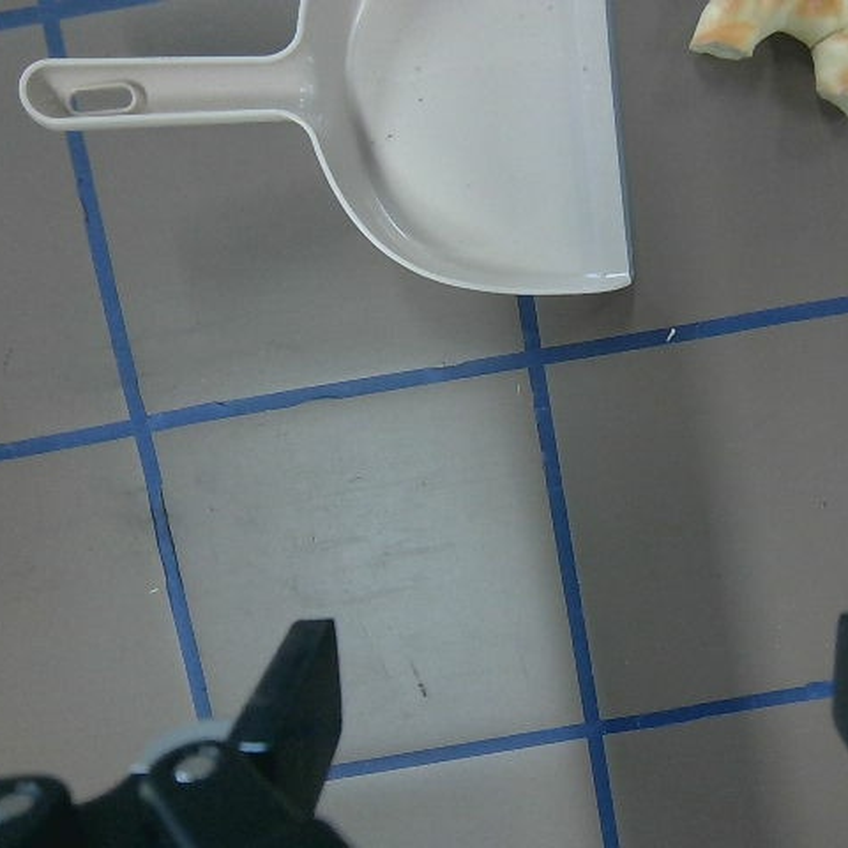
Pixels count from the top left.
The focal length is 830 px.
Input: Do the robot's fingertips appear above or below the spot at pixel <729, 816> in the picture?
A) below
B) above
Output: B)
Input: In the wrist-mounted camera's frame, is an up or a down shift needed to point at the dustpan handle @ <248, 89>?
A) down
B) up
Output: B)
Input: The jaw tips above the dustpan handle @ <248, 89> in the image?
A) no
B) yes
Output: A)
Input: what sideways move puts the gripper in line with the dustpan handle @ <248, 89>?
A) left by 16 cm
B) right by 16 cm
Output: A)
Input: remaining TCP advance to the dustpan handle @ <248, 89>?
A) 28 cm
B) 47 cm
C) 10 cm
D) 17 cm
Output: A)
